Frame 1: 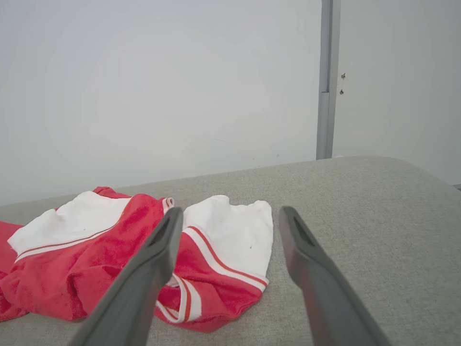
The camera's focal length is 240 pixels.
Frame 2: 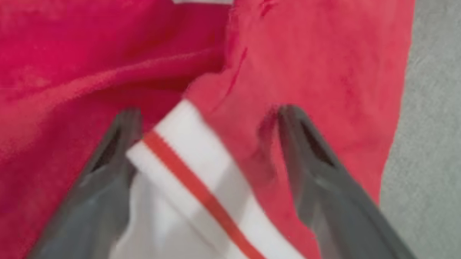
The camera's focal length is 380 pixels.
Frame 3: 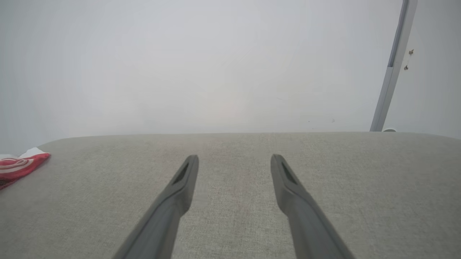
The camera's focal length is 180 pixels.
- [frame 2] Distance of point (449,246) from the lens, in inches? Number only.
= 9.0
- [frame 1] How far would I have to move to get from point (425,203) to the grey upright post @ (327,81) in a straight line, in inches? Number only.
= 15.8
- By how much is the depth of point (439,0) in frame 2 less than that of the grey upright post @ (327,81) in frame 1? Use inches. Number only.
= 14.8
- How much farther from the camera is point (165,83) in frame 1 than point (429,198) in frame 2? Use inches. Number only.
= 11.9
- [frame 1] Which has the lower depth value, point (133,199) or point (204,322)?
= point (204,322)
